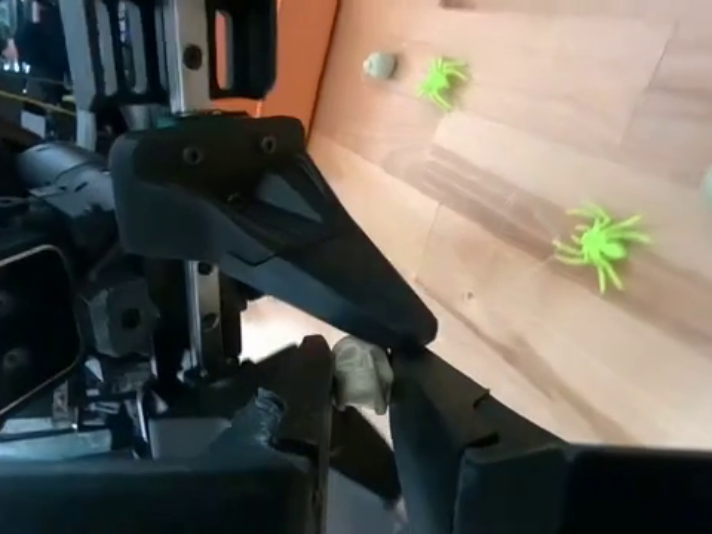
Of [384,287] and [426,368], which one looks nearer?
[426,368]

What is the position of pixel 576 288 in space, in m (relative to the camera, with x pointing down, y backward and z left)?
(0.008, -0.195, -0.086)

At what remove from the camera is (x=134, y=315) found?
14.3 cm

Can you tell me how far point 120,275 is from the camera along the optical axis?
13.7 centimetres

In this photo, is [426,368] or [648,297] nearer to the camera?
[426,368]

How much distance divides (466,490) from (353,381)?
3.5 centimetres

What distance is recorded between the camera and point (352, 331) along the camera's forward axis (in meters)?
0.102

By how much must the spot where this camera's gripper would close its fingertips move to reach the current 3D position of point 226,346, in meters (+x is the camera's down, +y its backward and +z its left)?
(0.008, -0.055, 0.047)

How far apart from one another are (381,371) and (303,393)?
1.09 inches

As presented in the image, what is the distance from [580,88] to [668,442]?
0.132 m

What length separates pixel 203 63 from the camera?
126 millimetres

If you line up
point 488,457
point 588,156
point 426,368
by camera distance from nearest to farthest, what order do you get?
point 488,457, point 426,368, point 588,156

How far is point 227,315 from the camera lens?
0.538 feet

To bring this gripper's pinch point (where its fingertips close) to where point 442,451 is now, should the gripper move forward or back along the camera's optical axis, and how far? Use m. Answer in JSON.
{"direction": "back", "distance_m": 0.041}

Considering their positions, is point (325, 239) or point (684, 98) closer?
point (325, 239)

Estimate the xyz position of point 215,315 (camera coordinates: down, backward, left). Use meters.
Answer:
(0.016, -0.156, 0.047)

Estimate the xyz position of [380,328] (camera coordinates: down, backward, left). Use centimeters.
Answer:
(1.3, -10.0, -0.5)

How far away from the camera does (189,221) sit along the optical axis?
0.114m

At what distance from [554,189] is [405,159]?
0.345ft

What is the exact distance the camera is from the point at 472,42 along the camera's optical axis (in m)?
0.244

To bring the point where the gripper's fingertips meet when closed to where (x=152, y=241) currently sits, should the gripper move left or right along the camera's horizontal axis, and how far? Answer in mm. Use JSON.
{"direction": "left", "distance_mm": 52}

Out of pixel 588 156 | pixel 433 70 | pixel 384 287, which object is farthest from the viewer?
pixel 433 70

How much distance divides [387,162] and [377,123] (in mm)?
30

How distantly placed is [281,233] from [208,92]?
49 mm

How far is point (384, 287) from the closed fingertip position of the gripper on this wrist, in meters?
0.016

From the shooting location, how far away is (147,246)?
0.384 ft

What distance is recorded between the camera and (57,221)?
13.6cm
